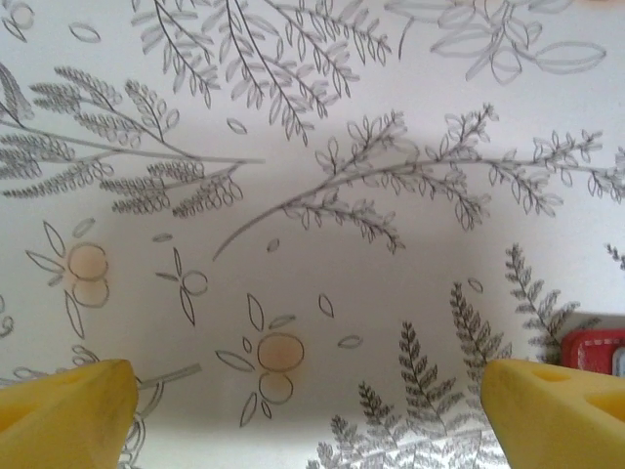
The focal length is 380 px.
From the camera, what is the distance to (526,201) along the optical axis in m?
0.11

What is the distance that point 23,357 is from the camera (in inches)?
4.04

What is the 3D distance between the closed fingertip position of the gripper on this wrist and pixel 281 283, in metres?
0.03

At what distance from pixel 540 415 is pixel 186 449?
9.0 centimetres

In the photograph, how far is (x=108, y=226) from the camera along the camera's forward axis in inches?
4.05

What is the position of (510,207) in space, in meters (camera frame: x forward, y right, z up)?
(0.108, 0.055, 0.008)

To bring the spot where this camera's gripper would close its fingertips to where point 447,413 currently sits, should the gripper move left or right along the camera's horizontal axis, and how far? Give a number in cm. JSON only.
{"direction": "right", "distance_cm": 3.6}

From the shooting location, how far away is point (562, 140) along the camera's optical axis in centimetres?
10.8

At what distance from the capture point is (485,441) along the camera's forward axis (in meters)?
0.11

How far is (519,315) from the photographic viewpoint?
109 mm

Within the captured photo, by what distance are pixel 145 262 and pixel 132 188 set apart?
0.81 inches

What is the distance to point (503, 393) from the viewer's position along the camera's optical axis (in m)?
0.09

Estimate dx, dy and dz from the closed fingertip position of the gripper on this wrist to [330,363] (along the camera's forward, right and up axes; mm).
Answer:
(13, 2, -2)

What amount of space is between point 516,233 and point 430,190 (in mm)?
28

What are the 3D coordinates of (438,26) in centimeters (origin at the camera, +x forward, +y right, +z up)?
(10.6, 3.4, 5.8)

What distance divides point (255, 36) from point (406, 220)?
65mm

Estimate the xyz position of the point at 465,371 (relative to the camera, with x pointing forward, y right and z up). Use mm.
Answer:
(108, 43, -39)

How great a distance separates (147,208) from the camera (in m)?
0.10

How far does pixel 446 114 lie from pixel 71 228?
0.11m

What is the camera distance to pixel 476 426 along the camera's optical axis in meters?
0.11

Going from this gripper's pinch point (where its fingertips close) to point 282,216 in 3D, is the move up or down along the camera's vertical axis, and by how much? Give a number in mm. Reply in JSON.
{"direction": "up", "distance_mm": 39}
